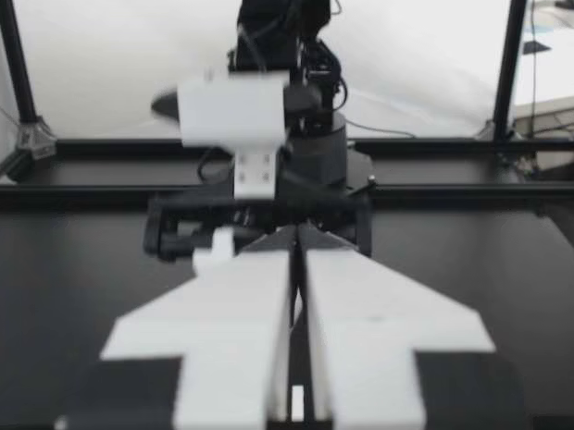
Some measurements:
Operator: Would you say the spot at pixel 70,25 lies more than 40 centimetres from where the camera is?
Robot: Yes.
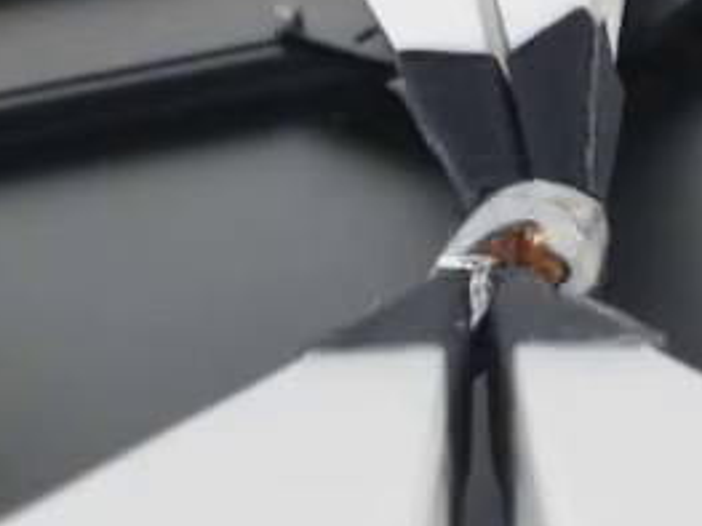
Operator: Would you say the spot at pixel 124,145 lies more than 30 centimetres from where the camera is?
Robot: Yes.
